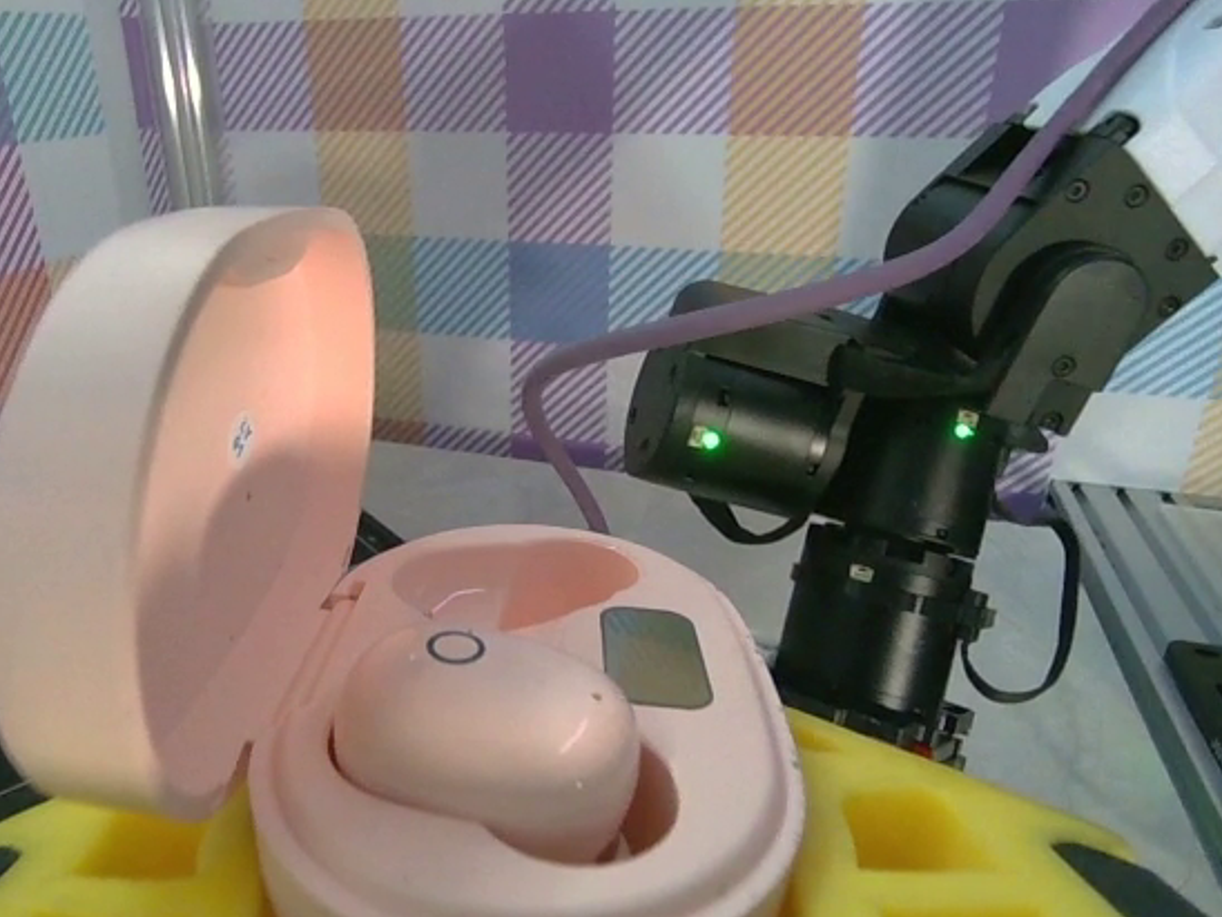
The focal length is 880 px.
Input: If you measured straight from the pink earbud at <498, 732> to the charging case at <215, 665> with a ruler, what would you get?
Options: 14 millimetres | 28 millimetres | 54 millimetres
Output: 28 millimetres
Input: wondering how long the pink earbud at <498, 732> is
Options: 4 millimetres | 12 millimetres | 7 millimetres | 22 millimetres
Output: 22 millimetres
